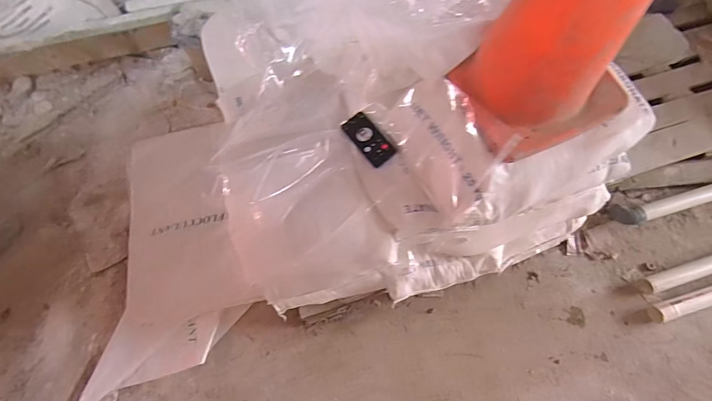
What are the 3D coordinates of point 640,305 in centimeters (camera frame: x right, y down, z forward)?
(96.4, 35.6, 125.9)

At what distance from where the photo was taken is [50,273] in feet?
4.734

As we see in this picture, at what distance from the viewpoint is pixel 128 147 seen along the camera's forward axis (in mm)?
1625

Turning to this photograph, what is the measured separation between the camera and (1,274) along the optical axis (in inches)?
57.62

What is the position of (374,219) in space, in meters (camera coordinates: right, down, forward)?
(0.045, 0.045, 0.913)

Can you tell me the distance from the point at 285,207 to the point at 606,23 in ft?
2.394

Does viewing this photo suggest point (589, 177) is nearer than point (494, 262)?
Yes

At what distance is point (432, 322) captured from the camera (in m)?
1.298

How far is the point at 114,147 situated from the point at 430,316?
1487 millimetres

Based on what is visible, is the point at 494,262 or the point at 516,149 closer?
the point at 516,149

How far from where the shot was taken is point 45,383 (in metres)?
1.286

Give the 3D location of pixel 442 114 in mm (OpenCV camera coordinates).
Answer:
(201, -199, 883)

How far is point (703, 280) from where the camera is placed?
4.066 ft

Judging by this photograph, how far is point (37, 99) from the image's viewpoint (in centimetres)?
174.9

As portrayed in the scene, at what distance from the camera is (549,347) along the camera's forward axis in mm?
1251

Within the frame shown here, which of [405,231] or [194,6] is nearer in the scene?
[405,231]

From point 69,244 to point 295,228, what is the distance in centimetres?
111.6

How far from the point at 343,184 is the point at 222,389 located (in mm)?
826

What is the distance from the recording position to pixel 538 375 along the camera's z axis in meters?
1.222

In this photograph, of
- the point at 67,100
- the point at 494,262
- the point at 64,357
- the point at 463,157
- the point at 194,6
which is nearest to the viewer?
the point at 463,157

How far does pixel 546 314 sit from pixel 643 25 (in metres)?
1.169

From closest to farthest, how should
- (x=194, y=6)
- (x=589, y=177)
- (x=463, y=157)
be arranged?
(x=463, y=157) → (x=589, y=177) → (x=194, y=6)

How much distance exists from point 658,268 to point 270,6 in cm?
156.8
